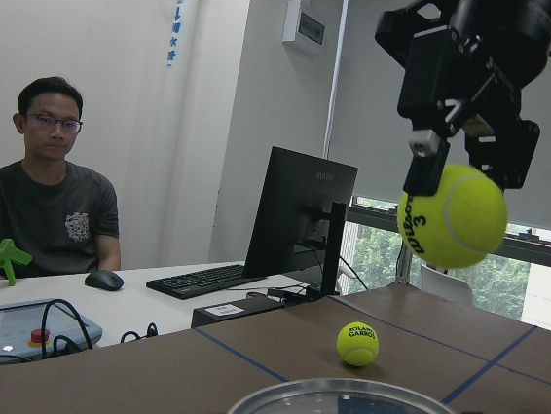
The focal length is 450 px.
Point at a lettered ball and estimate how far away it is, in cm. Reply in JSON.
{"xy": [451, 228], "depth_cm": 26.6}
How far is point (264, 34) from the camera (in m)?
2.549
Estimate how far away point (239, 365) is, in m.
0.672
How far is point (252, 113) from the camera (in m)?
2.567
